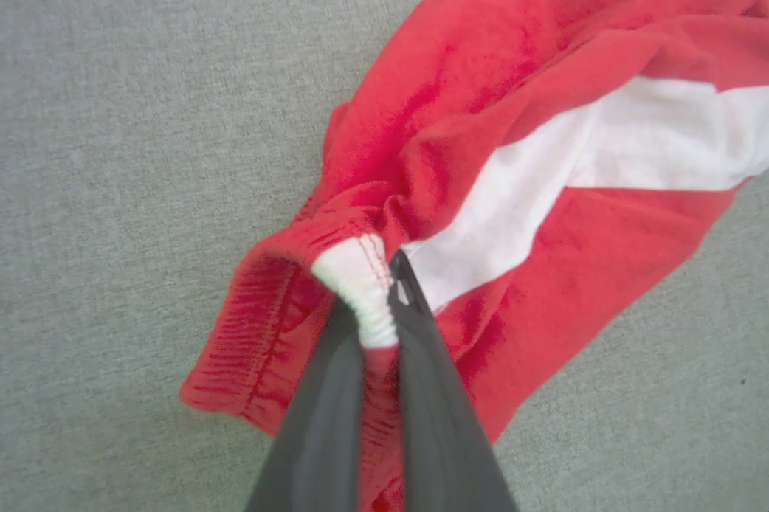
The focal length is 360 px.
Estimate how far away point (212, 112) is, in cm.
13.8
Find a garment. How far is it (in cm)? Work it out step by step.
Pixel: (559, 125)
Edges: (363, 82), (618, 313)
Size in the image = √((618 − 363)² + (313 − 82)²) = 344 px
Actual size ≈ 11.4 cm
Distance from the camera = focal length × actual size ÷ size in the image = 360 × 11.4 ÷ 344 = 11.9 cm
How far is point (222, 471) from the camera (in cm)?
12.4
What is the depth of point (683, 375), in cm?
14.8
